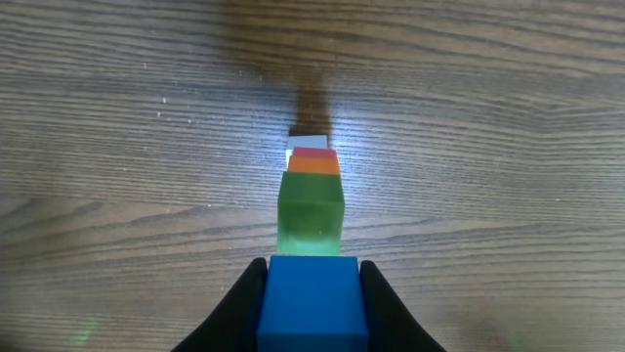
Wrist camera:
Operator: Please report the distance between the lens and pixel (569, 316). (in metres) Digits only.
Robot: 0.291
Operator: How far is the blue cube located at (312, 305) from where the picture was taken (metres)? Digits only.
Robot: 0.080
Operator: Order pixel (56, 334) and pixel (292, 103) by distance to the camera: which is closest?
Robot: pixel (292, 103)
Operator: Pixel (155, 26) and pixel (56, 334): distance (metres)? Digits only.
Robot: 0.302
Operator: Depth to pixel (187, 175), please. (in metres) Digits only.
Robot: 0.230
